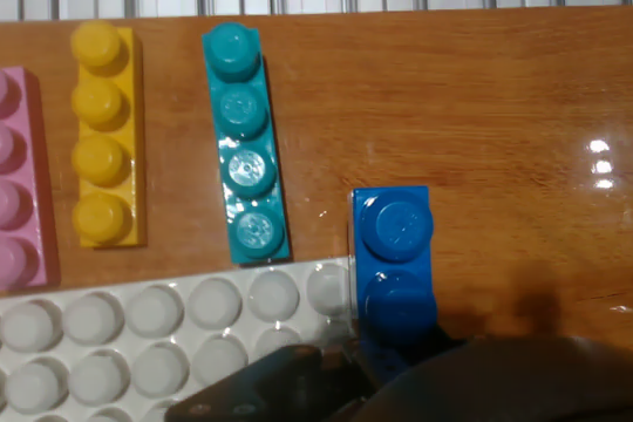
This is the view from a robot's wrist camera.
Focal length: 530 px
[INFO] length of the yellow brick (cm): 12
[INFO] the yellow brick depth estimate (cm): 28
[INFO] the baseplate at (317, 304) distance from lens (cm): 28
